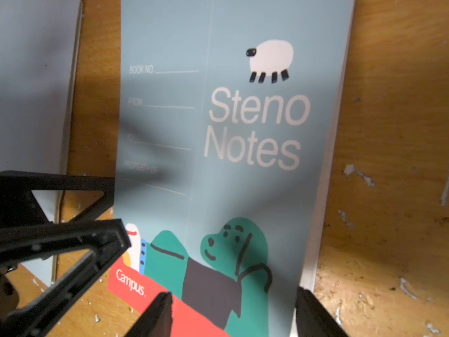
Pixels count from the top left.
How much should the hand move up or down, in its own frame, to line up with the white notebook at (22, 30), in m? A rough figure will do. Answer: Up by 0.12 m
After a 0.3 m push forward along its pointing axis, is the end effector still shy of the white notebook at (22, 30)? Write 1 for yes and 0 for no. Answer: 0
Which way, and how far, should the hand shift sideways to be centered on the white notebook at (22, 30), in m? A rough figure will do. Answer: Left by 0.20 m
